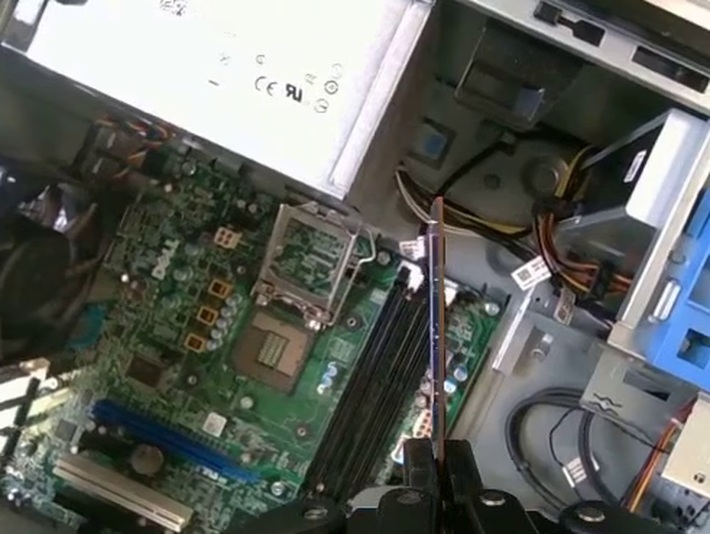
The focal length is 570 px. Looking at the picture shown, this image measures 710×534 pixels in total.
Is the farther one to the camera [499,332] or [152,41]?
[499,332]

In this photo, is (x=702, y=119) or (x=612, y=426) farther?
(x=612, y=426)

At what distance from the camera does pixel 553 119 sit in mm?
316

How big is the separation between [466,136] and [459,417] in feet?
0.57

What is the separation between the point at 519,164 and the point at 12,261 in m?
0.27

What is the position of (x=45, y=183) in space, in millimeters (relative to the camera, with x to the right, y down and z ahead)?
(-127, -34, 245)

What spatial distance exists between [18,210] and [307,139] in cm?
12.4

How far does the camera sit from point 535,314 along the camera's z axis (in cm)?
33.3

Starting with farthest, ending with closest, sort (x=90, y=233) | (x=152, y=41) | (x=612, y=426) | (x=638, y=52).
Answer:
(x=612, y=426) → (x=90, y=233) → (x=152, y=41) → (x=638, y=52)

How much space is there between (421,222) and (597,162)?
0.367 ft

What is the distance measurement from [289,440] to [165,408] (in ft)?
0.27

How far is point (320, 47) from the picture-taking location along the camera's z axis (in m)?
0.21

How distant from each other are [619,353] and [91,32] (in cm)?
22.5

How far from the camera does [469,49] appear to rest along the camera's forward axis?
0.25m

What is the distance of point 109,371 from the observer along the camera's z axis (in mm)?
368

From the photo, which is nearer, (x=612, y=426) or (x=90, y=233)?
(x=90, y=233)

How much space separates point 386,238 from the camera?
14.00 inches

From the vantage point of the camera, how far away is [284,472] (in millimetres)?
356

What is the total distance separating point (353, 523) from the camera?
0.11 m

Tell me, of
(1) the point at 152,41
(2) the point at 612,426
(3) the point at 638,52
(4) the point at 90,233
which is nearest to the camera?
(3) the point at 638,52

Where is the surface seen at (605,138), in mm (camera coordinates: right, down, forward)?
(127, -65, 282)

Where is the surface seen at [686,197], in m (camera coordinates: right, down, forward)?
(0.114, -0.024, 0.188)

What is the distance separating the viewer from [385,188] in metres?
0.33
